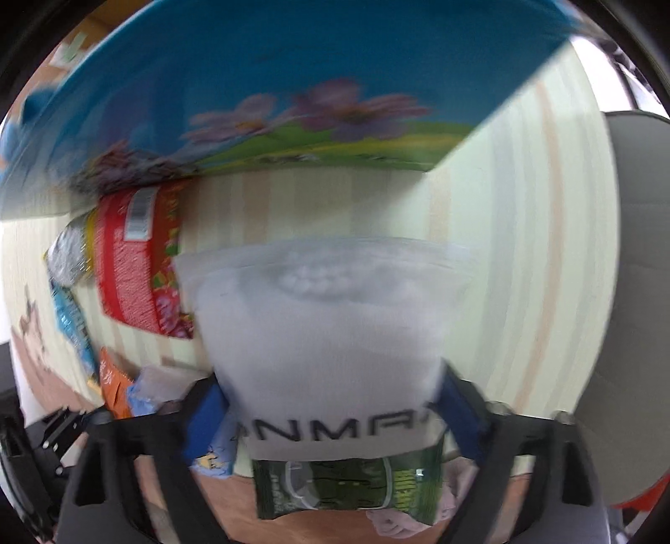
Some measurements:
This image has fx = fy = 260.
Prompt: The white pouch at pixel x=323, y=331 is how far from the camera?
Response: 8.8cm

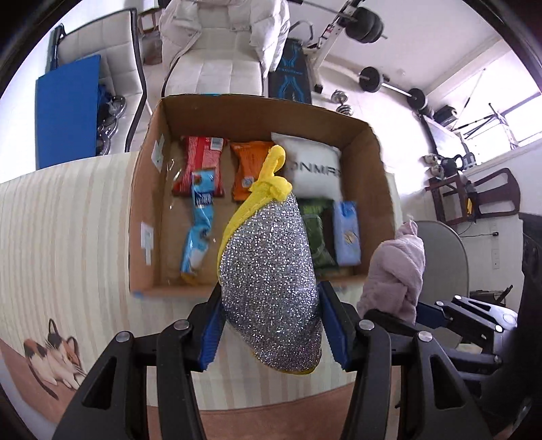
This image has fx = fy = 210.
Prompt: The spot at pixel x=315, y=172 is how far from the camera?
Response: 29.9cm

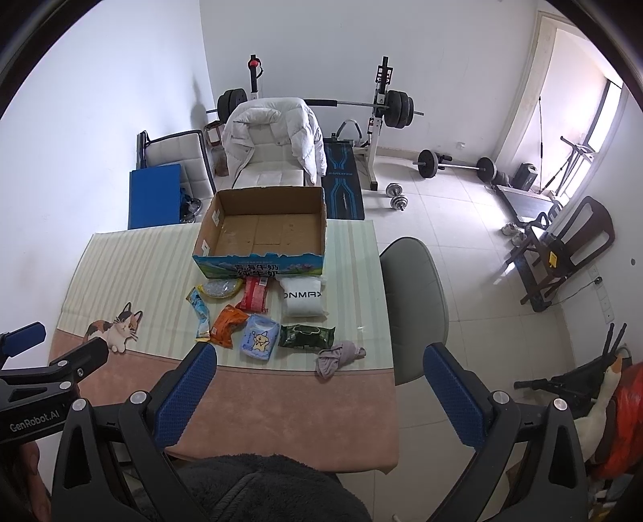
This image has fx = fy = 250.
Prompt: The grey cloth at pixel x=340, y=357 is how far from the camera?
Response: 55.2cm

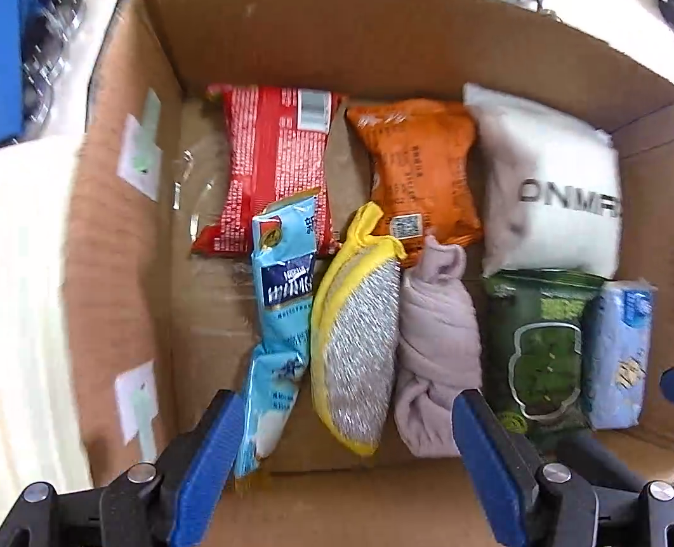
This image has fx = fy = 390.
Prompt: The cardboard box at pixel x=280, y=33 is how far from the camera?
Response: 19.1cm

